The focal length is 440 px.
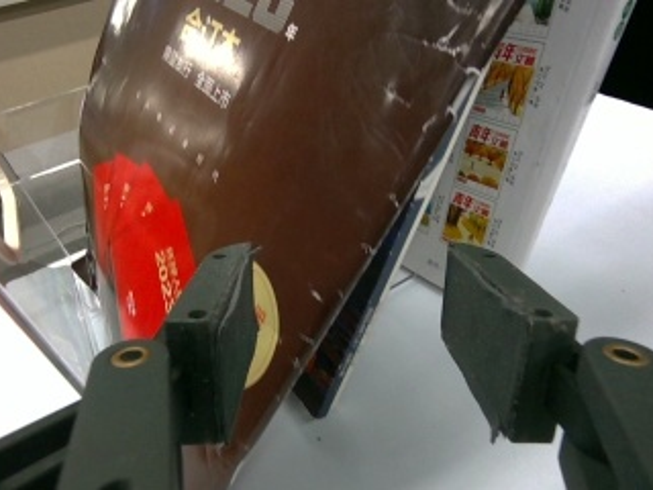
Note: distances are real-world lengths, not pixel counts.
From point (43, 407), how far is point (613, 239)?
14.14 inches

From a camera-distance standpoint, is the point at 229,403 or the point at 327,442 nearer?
the point at 229,403

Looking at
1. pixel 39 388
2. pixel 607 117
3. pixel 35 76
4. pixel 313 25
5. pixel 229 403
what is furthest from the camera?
pixel 35 76

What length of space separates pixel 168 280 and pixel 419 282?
163 mm

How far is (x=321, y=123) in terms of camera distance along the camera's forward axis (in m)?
0.122

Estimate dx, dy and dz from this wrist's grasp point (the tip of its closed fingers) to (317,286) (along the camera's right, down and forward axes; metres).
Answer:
(-0.009, 0.004, 0.008)

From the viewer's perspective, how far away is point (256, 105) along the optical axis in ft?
0.457

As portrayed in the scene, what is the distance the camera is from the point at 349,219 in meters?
0.116

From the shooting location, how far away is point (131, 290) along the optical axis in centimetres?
18.8

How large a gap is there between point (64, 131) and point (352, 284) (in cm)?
22.3

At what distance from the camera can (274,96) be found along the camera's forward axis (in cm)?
13.4

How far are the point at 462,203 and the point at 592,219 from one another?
0.132 meters

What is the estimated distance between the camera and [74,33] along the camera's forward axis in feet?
3.910

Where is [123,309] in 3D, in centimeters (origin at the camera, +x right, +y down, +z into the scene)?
(-9.0, 2.8, 19.3)

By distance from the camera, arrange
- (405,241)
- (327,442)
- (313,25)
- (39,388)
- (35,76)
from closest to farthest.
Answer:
1. (313,25)
2. (405,241)
3. (327,442)
4. (39,388)
5. (35,76)

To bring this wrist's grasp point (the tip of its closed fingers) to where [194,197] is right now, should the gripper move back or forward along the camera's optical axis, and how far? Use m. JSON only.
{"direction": "forward", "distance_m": 0.045}

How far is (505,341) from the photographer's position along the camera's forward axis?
0.078 meters

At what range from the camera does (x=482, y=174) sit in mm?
222

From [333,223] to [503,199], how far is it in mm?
133

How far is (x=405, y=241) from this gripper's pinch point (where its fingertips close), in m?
0.063

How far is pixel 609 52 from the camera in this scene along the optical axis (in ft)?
0.575

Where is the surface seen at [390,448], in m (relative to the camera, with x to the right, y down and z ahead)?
(0.030, 0.095, 0.206)

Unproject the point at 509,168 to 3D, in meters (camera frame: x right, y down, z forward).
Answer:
(0.086, -0.036, 0.211)

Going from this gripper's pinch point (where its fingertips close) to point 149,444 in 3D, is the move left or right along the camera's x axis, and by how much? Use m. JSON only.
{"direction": "left", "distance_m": 0.027}

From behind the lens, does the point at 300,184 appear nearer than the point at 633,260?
Yes
